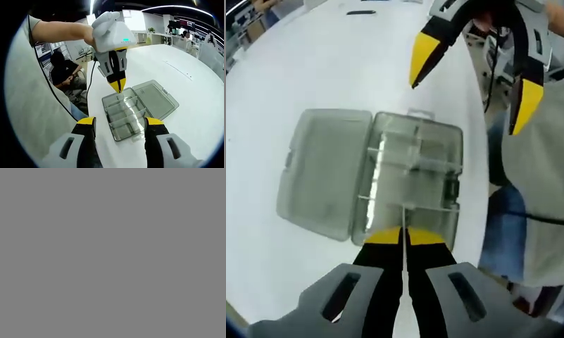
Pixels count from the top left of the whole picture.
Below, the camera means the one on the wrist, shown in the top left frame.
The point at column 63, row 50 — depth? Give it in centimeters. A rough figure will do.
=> around 262 cm
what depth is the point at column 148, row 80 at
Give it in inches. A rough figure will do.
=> around 14 in
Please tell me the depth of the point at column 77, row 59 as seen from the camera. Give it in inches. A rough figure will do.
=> around 154 in
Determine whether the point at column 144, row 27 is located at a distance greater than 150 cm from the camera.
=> yep
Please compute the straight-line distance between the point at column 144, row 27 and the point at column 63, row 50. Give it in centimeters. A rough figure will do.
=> around 500 cm
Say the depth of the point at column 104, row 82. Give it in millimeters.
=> around 407 mm
